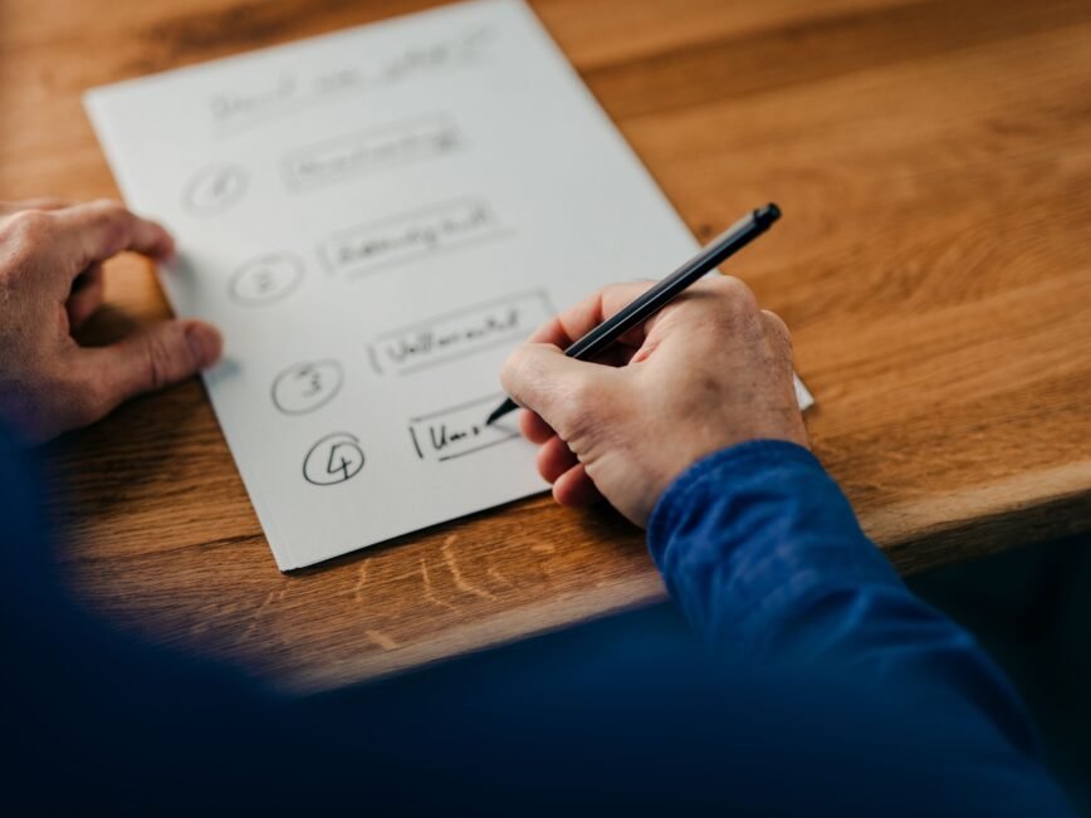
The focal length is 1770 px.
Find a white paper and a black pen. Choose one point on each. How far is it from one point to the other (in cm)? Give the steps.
White paper: pixel (383, 250), depth ≈ 74.3 cm
Black pen: pixel (665, 289), depth ≈ 63.5 cm
Difference across the image ≈ 11.1 cm
Depth difference = 74.3 - 63.5 = 10.8 cm
Total distance = sqrt(difference across the image^2 + depth difference^2) = sqrt(11.1^2 + 10.8^2) = 15.5 cm
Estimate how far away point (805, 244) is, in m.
0.736
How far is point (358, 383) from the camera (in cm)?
69.6
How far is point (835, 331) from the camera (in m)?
0.702
